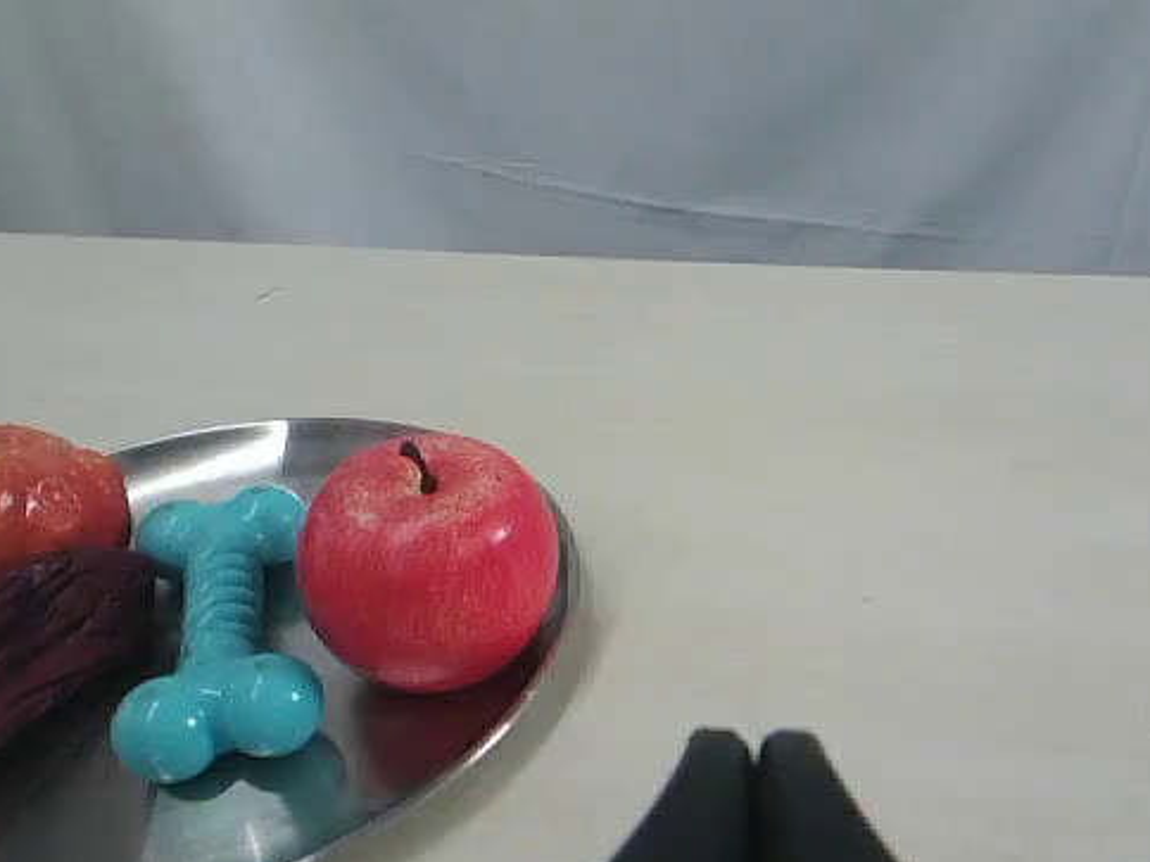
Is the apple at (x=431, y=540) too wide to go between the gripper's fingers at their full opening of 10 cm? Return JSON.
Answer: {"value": false}
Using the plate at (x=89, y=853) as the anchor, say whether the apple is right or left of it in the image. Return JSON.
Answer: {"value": "right"}
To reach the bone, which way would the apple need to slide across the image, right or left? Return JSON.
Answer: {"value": "left"}
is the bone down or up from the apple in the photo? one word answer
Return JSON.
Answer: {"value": "down"}
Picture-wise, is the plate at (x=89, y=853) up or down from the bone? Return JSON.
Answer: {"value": "down"}
